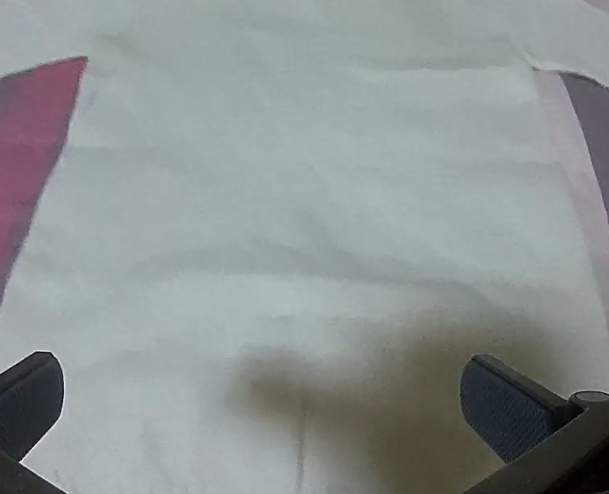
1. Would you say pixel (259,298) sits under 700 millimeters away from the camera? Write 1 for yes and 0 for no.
1
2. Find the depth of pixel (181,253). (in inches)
14.7 inches, roughly.
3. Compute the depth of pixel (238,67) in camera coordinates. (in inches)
Around 18.8 inches.
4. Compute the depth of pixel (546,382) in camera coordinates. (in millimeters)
I'd say 328 millimeters.
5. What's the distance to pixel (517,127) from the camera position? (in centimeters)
Roughly 44.3 centimeters from the viewpoint.
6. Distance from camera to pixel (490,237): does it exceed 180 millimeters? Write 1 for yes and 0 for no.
1
